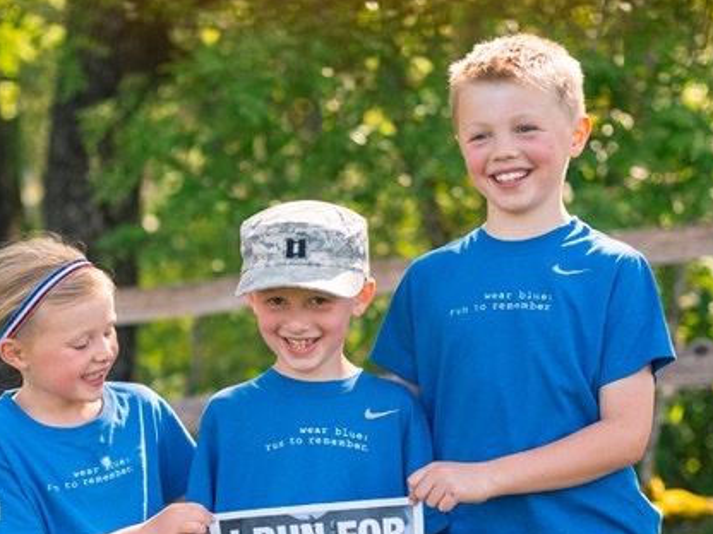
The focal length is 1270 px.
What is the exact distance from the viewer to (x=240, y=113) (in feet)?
20.8

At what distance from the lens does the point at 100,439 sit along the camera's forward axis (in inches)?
115

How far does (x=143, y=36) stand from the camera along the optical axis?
7.46m

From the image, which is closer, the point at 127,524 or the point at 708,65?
the point at 127,524

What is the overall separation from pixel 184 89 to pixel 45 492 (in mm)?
4340

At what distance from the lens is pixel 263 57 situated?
20.6 feet

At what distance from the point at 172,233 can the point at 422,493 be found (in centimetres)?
444

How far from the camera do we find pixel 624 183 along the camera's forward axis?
6835mm

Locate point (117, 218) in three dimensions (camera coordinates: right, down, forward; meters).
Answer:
(-1.47, -0.30, 7.74)

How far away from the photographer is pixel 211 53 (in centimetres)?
640

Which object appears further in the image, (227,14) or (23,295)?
(227,14)

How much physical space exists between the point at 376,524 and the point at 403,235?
501cm

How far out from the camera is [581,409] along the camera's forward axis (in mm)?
2689

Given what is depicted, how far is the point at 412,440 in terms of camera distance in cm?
272

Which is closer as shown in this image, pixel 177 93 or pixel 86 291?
pixel 86 291

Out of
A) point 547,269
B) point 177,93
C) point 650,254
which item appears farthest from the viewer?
point 177,93

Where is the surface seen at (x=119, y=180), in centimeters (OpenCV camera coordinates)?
(-132, -48, 704)

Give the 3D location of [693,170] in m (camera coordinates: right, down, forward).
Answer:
(1.67, -0.48, 6.35)

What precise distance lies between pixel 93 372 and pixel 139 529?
15.4 inches

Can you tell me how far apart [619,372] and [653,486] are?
440cm

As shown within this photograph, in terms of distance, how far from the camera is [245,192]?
22.3ft

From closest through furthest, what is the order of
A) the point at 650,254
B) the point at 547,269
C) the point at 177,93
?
the point at 547,269 → the point at 650,254 → the point at 177,93

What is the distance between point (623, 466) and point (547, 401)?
21 cm
